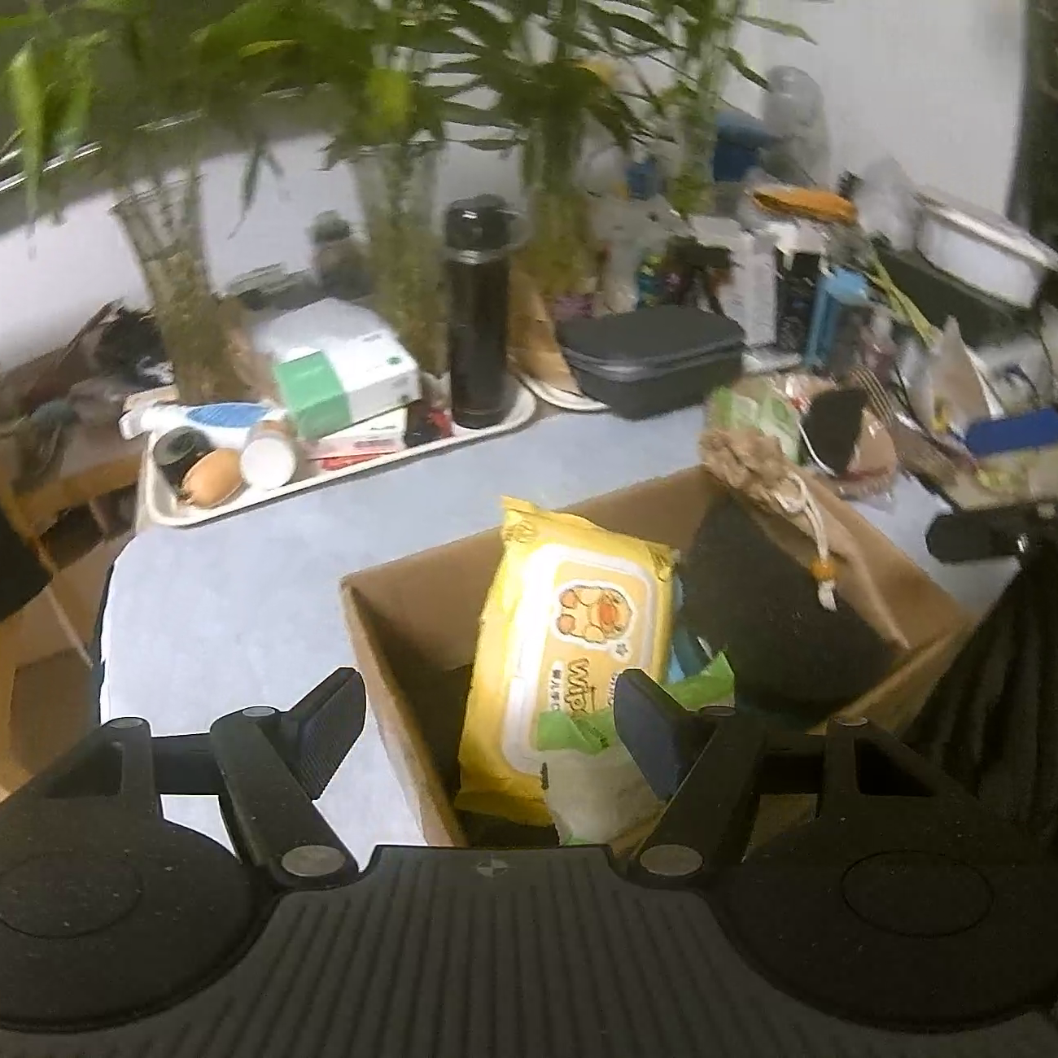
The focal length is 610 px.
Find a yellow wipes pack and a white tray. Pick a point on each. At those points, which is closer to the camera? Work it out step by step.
Yellow wipes pack: pixel (579, 604), depth ≈ 24.9 cm
White tray: pixel (163, 509), depth ≈ 54.4 cm
Depths: 24.9 < 54.4
Answer: yellow wipes pack
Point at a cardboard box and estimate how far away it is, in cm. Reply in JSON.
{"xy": [412, 611], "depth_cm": 29.1}
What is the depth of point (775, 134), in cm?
103.6
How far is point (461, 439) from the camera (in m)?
0.608
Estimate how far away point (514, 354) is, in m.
0.692
